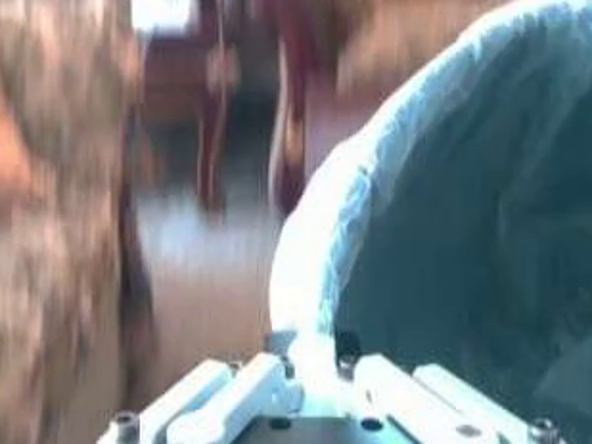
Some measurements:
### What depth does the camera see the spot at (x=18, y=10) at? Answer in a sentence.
The spot at (x=18, y=10) is at a depth of 118.5 cm.

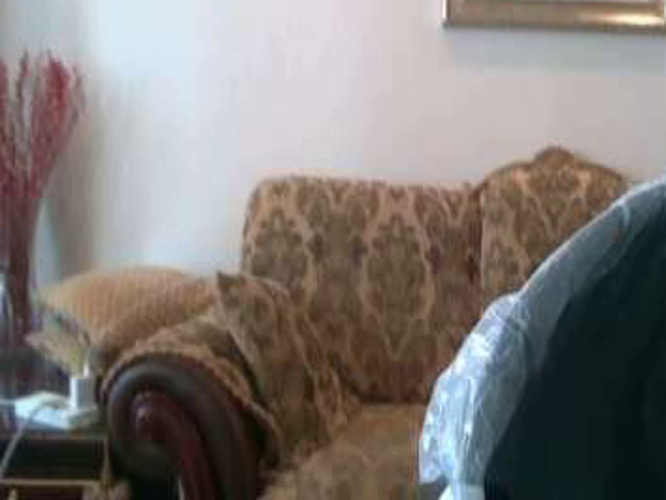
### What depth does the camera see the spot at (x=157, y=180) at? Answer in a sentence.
The spot at (x=157, y=180) is at a depth of 235.4 cm.

